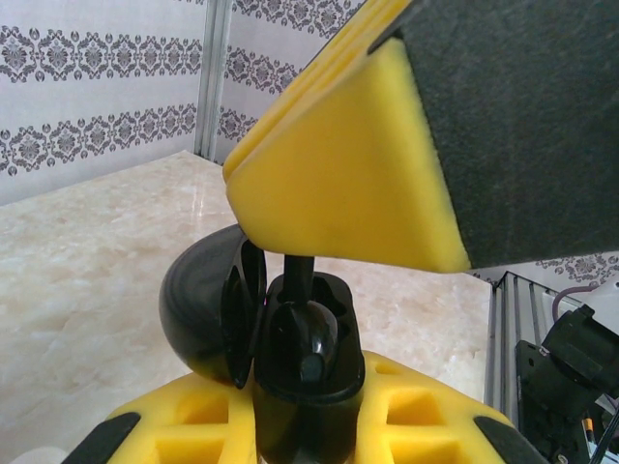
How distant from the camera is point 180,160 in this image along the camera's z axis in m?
0.830

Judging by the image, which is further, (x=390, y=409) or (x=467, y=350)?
(x=467, y=350)

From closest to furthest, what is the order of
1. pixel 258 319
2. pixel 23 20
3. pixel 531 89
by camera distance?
pixel 531 89 → pixel 258 319 → pixel 23 20

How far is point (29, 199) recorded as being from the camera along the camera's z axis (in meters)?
0.583

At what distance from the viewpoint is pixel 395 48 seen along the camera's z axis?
0.150 feet

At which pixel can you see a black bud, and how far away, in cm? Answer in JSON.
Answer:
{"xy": [298, 269], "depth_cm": 7.6}

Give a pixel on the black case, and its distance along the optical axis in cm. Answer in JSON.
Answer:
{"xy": [308, 377], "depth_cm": 6.3}

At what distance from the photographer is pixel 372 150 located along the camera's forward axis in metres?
0.052

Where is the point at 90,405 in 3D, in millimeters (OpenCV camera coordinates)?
(-193, 155, 342)

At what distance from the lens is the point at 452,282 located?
0.663 metres

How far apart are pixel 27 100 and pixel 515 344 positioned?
79.8cm

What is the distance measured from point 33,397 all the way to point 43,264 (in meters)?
0.197

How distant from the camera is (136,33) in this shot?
657 mm

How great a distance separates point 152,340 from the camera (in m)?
0.417

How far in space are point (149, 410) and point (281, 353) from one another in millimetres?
24

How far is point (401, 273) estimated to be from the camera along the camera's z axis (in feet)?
2.132

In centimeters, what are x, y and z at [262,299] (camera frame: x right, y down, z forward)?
(-0.9, 1.4, 8.5)

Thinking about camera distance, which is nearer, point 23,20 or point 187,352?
point 187,352

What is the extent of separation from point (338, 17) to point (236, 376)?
0.769 meters
